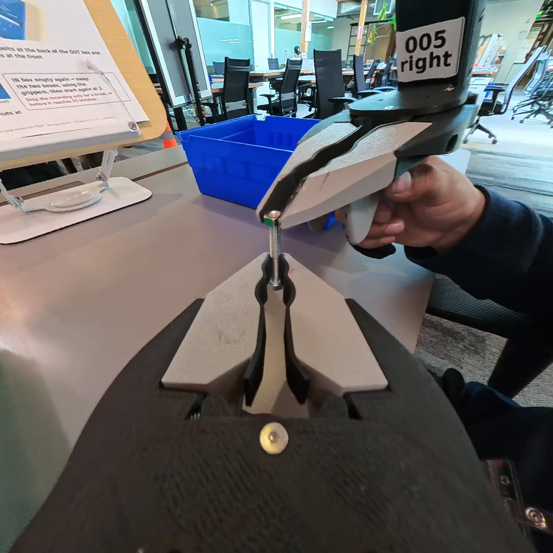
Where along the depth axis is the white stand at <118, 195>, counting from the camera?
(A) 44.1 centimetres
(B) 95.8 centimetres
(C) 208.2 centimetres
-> (A) 44.1 centimetres
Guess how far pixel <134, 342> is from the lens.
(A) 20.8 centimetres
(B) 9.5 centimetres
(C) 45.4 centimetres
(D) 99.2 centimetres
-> (A) 20.8 centimetres
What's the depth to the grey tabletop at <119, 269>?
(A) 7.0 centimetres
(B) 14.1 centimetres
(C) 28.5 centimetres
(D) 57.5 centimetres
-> (C) 28.5 centimetres
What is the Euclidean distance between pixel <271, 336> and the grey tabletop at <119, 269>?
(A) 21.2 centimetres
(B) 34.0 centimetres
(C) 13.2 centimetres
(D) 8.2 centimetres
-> (A) 21.2 centimetres
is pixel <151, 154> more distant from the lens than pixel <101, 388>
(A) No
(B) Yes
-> (B) Yes
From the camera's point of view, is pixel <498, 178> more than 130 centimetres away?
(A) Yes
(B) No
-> (A) Yes
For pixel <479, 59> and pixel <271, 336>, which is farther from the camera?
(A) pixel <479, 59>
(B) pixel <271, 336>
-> (A) pixel <479, 59>
